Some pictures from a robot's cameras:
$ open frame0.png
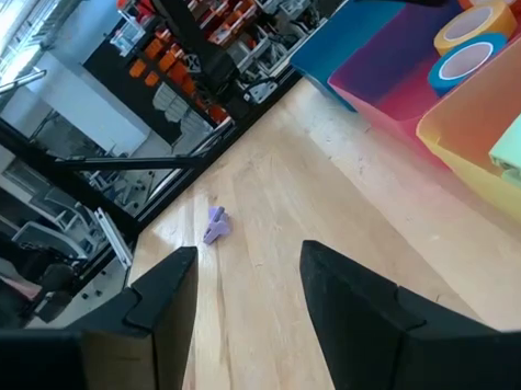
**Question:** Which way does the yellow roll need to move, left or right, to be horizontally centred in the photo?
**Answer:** Left.

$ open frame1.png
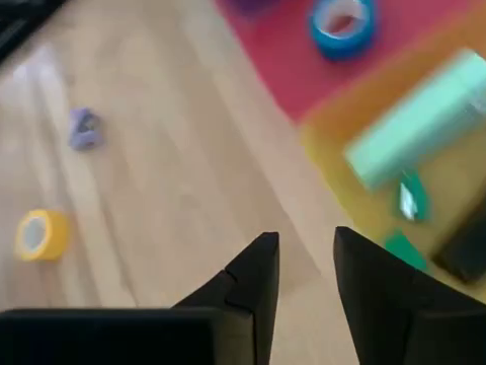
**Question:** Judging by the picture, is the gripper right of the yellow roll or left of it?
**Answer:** Right.

